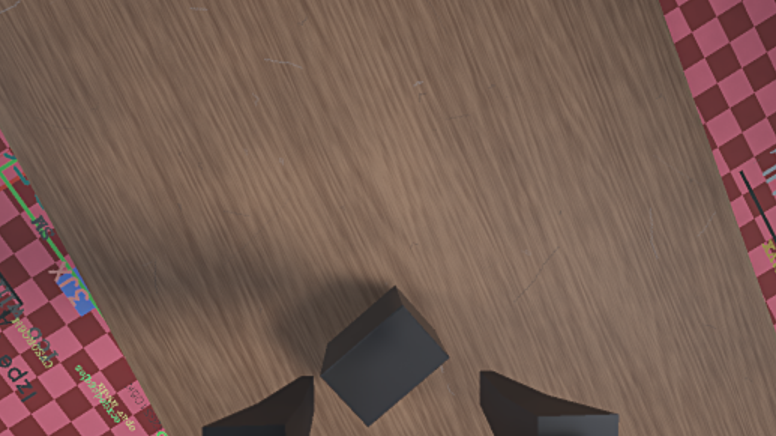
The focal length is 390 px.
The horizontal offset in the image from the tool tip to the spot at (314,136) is 3.9 centimetres to the left.
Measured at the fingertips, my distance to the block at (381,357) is 4.0 centimetres.
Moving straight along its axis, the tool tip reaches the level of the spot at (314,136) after 8.0 centimetres.
